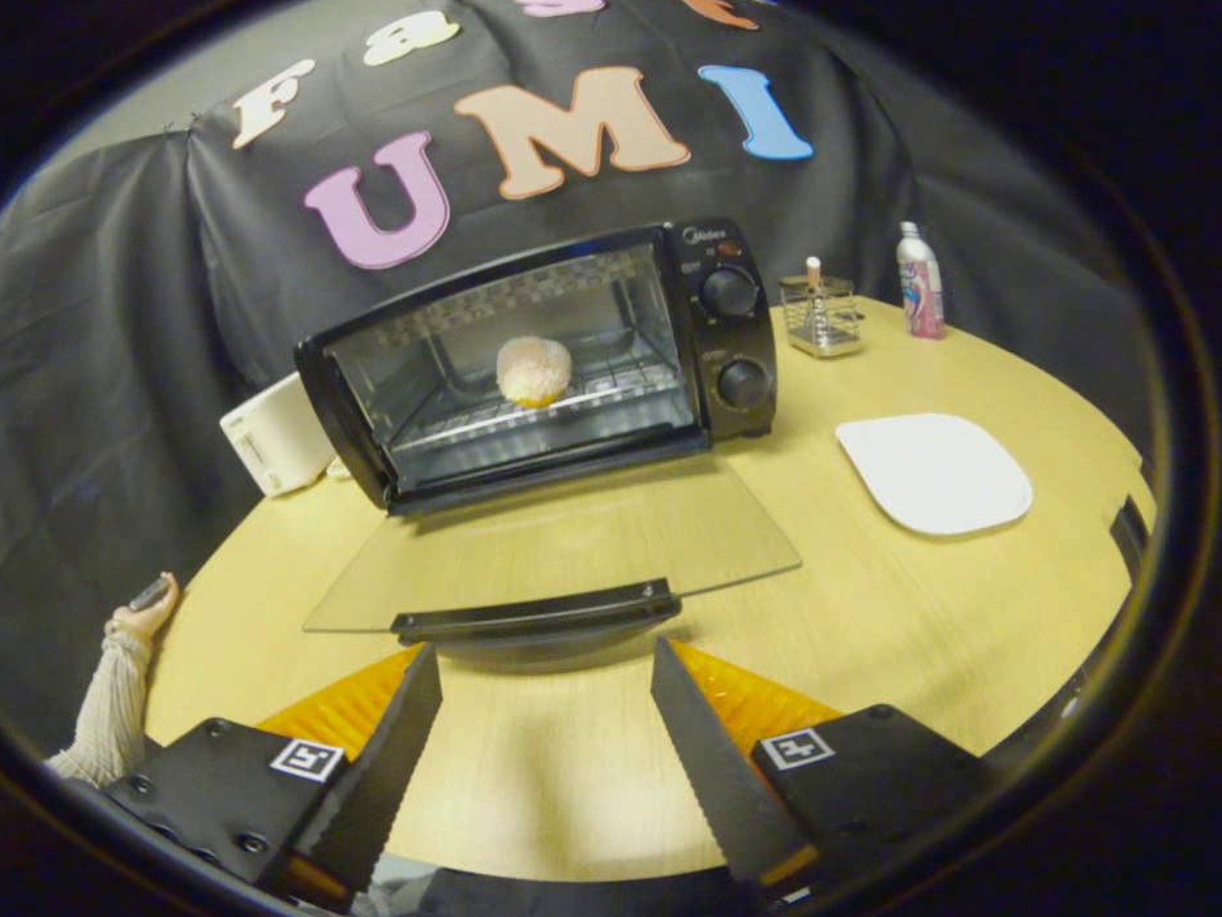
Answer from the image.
nearest to cam (the round pale bun near (534, 371)|the black toaster oven near (733, 335)): black toaster oven
depth at the white appliance near (277, 433) (cm): 52
grip width for the round pale bun near (534, 371) (cm): 6
